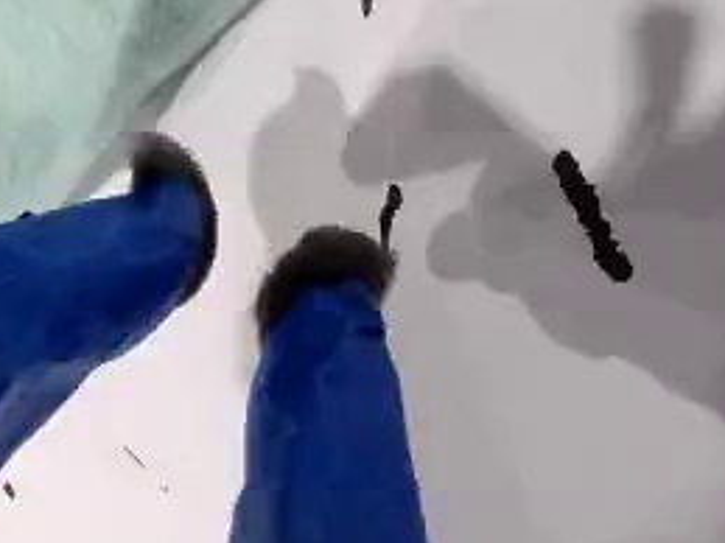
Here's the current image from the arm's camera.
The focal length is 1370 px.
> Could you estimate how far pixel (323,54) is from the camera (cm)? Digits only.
16.9
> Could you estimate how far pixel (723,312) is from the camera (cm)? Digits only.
15.0
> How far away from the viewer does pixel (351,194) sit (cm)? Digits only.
17.1
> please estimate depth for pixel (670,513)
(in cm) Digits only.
15.9
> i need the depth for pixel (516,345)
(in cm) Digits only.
16.4
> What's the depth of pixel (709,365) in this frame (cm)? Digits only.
15.2
